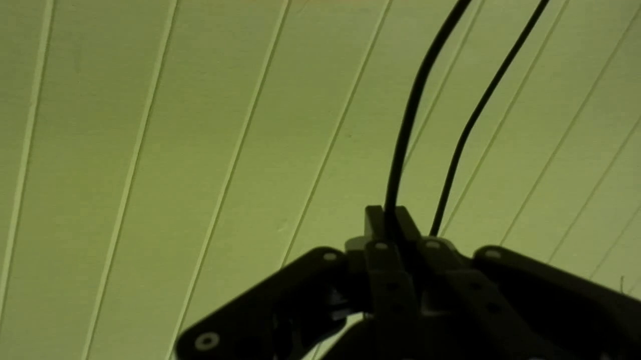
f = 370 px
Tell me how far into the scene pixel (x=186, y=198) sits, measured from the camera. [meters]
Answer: 0.36 meters
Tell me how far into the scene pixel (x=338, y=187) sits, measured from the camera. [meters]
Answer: 0.39 meters
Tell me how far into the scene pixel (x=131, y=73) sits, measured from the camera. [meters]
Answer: 0.31 meters
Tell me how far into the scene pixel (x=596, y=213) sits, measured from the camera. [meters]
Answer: 0.46 meters
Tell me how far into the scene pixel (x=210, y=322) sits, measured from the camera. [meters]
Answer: 0.09 meters
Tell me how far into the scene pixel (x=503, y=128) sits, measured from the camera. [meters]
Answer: 0.40 meters
